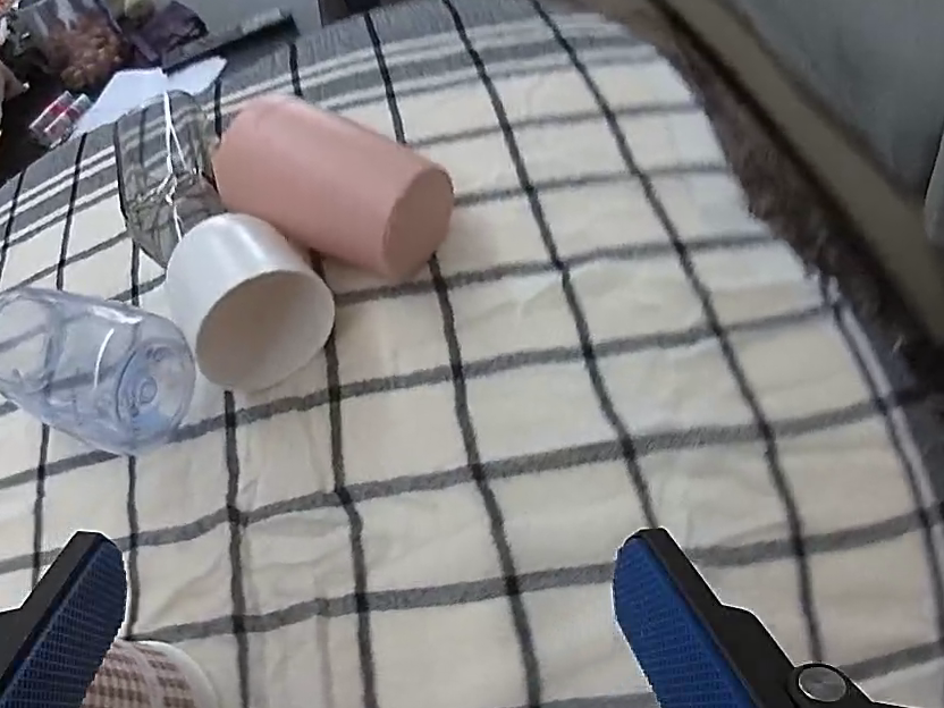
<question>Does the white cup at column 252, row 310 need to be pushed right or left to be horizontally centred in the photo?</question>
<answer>right</answer>
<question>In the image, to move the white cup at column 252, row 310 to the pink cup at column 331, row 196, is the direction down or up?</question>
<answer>up</answer>
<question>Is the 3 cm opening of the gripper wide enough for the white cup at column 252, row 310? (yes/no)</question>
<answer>no</answer>
